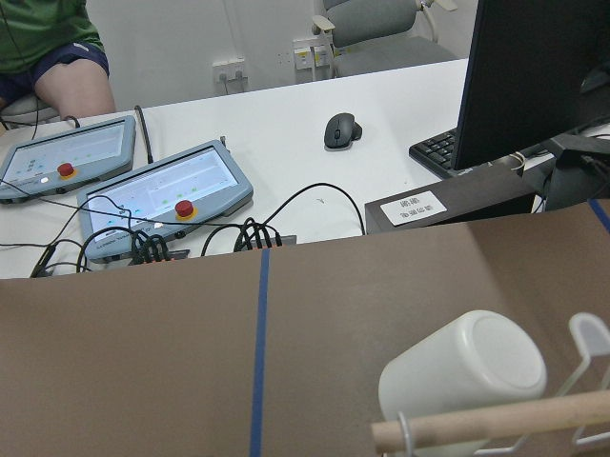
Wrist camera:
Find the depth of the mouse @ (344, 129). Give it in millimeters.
880 mm
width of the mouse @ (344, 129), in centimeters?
7.4 cm
